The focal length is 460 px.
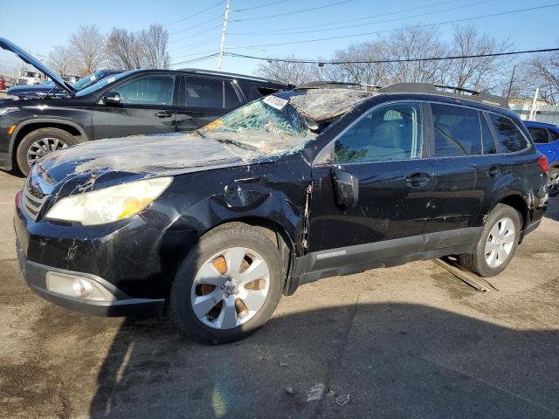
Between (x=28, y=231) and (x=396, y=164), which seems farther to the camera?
(x=396, y=164)

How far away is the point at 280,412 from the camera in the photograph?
92.3 inches

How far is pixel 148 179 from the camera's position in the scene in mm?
2576

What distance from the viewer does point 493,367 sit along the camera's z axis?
2941 mm

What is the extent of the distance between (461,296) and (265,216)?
2.25 metres

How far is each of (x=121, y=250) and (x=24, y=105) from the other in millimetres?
5170

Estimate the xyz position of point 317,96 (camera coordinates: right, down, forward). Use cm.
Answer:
(31, -94, 377)

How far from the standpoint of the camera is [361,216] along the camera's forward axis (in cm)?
336

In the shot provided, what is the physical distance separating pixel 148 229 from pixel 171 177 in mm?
325

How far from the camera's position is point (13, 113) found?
645cm

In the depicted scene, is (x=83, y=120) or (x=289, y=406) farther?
(x=83, y=120)

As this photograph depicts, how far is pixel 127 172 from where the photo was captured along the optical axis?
265 cm

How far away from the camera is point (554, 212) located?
887 centimetres

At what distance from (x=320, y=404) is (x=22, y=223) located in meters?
2.06

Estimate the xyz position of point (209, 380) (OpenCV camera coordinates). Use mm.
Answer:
(-393, 953, 2545)

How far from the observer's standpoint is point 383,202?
3445 mm

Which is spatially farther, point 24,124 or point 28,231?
point 24,124

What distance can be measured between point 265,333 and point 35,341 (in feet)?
4.69

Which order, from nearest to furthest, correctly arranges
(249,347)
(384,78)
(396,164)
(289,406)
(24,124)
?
(289,406), (249,347), (396,164), (24,124), (384,78)

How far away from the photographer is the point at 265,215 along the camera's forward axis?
286 cm

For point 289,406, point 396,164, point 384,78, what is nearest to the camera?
point 289,406

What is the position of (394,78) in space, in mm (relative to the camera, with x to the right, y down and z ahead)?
(11937, -13662, 47375)

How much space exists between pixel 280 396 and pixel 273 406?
93 millimetres
